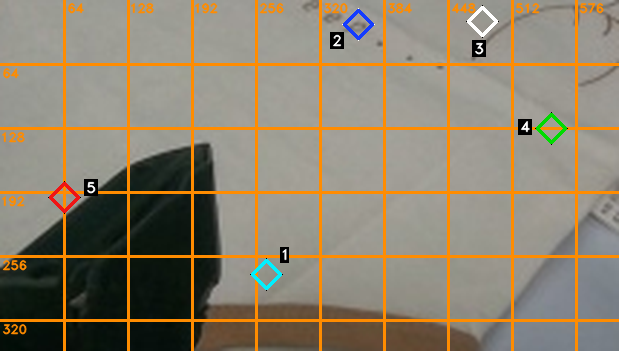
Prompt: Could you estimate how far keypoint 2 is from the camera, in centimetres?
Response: 26.1 cm

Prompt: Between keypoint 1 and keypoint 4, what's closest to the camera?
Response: Keypoint 1

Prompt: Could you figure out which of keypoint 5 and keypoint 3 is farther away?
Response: Keypoint 3

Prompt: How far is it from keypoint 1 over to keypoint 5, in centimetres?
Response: 7.2 cm

